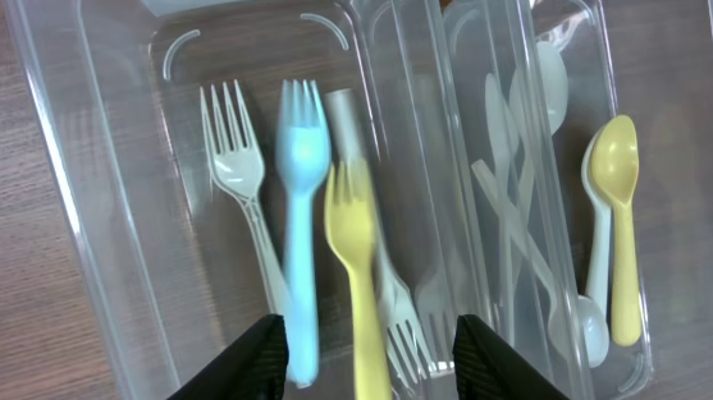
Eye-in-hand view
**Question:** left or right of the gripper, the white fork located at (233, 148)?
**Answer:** left

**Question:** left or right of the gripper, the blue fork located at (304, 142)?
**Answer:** left

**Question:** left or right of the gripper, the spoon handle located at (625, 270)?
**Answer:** right

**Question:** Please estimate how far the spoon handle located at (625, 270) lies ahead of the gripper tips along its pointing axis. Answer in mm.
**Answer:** 158 mm

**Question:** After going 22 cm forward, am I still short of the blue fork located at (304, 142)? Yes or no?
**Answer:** no

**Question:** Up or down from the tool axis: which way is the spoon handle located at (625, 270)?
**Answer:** down

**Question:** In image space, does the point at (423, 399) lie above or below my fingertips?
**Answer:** below

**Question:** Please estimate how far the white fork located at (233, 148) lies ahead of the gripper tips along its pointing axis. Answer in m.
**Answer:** 0.145 m

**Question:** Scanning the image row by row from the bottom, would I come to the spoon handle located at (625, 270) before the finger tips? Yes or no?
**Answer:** no

